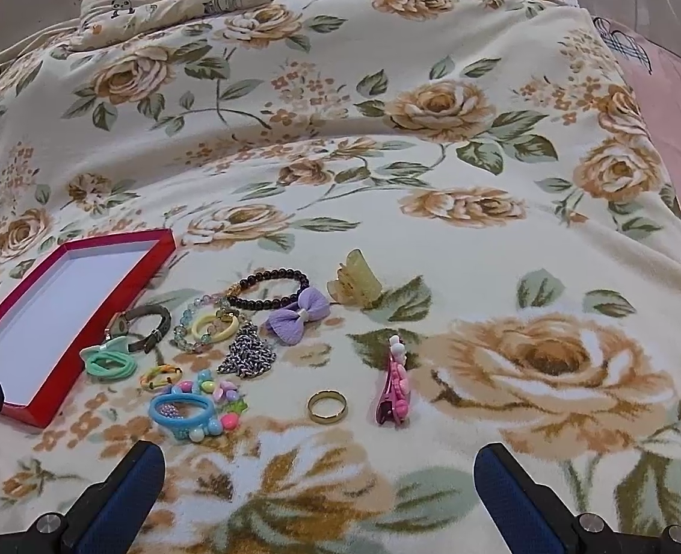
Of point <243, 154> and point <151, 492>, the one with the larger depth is point <243, 154>.
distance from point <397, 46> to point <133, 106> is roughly 49.8 cm
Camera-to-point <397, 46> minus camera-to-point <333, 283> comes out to 28.4 cm.
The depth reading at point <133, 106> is 57.6 cm.
